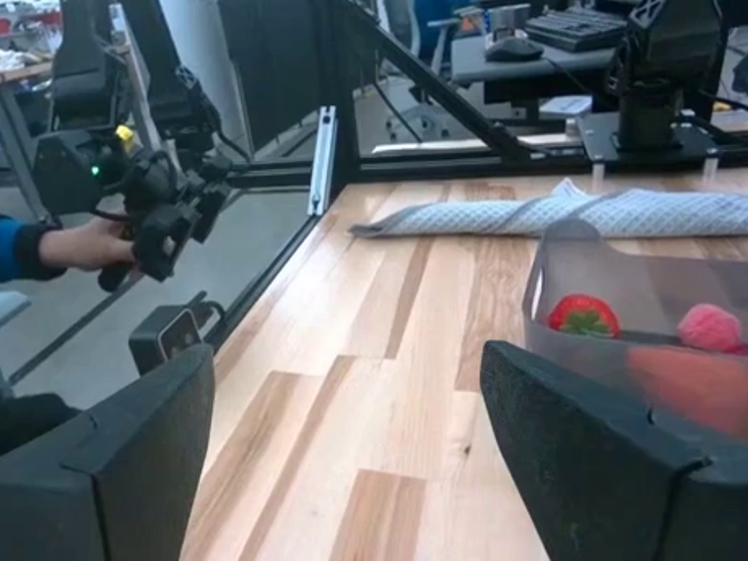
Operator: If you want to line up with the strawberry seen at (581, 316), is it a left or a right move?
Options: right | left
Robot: right
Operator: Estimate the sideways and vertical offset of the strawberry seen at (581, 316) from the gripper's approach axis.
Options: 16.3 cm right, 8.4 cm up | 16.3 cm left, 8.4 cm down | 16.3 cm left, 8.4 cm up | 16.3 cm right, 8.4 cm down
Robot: 16.3 cm right, 8.4 cm down
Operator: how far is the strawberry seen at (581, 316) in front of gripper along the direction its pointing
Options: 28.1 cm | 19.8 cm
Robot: 19.8 cm
